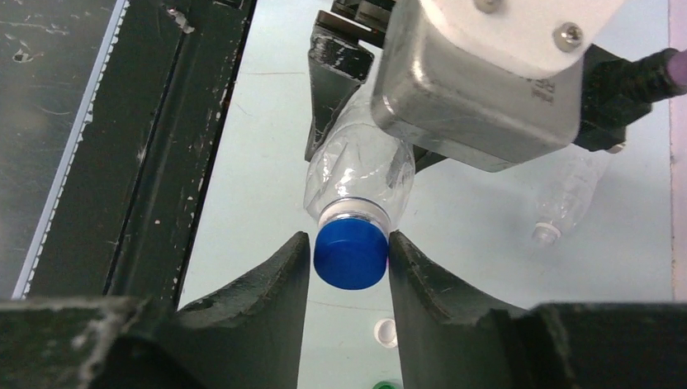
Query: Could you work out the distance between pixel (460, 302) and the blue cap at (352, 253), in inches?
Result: Estimated: 2.4in.
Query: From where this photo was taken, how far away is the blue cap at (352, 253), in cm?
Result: Roughly 13.3cm from the viewpoint.
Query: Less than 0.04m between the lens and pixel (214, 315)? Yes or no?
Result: no
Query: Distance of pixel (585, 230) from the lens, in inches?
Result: Looks like 20.3in.
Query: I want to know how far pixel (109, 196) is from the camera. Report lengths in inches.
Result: Depth: 13.6in.
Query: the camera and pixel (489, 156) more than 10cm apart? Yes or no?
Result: no
